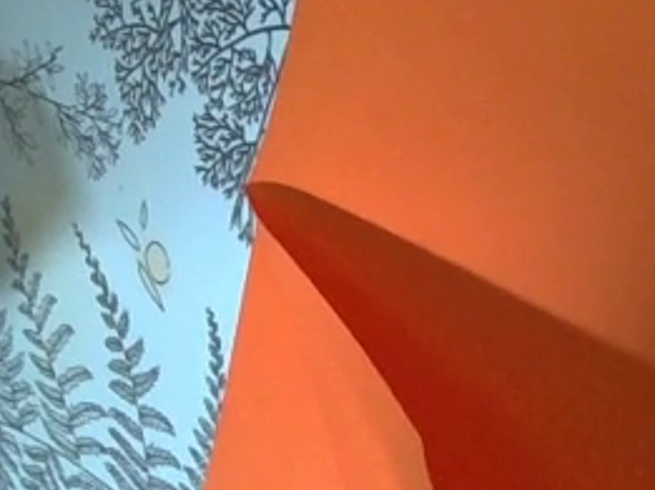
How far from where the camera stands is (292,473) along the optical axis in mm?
152

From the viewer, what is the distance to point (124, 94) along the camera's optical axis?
17.3 cm

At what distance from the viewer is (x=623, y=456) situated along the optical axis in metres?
0.102

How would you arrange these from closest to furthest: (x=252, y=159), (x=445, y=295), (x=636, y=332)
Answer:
(x=636, y=332), (x=445, y=295), (x=252, y=159)

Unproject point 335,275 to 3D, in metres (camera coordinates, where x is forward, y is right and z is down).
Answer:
(0.135, 0.001, 0.004)

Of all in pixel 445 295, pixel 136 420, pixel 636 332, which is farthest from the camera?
pixel 136 420

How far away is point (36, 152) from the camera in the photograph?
0.656 feet

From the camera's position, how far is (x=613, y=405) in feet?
0.337

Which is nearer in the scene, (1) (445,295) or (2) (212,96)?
(1) (445,295)

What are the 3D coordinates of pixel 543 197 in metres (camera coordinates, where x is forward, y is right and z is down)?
(0.108, 0.024, -0.005)

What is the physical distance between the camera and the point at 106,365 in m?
0.191

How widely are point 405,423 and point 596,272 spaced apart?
3.8cm

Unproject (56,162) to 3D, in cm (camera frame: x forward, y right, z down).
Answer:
(19.5, -5.0, -1.6)

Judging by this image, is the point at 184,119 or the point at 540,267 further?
the point at 184,119

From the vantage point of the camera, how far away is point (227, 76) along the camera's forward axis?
5.93 inches

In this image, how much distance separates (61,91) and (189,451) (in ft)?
0.230

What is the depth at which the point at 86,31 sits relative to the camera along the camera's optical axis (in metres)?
0.179

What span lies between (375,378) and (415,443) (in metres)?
0.011

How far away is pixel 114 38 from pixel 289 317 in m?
0.061

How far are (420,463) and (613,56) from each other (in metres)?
0.060

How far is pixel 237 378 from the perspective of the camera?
0.524 feet

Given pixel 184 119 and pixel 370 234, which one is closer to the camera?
pixel 370 234

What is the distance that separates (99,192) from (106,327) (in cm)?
2.5
